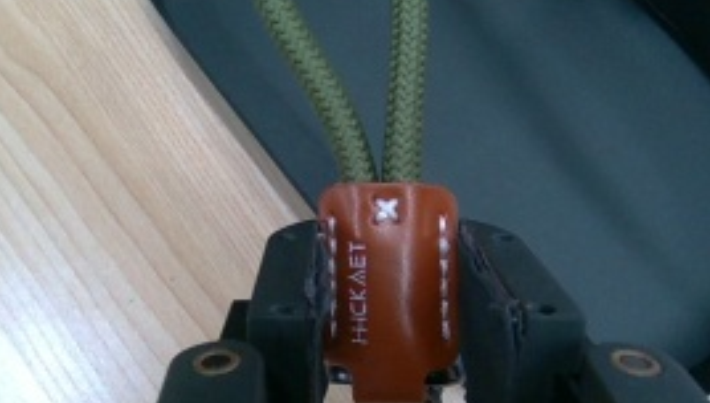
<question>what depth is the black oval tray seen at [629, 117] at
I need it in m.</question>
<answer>Roughly 0.221 m.</answer>
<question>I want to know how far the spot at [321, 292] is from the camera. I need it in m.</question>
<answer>It's roughly 0.088 m from the lens.</answer>
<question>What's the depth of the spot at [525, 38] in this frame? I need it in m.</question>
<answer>Estimated at 0.230 m.</answer>
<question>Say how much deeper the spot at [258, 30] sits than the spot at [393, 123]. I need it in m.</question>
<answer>It's 0.133 m farther away.</answer>
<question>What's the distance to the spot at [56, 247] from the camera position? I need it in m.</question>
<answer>It's roughly 0.229 m from the lens.</answer>
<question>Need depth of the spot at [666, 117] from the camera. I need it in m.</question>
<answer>I'd estimate 0.220 m.</answer>
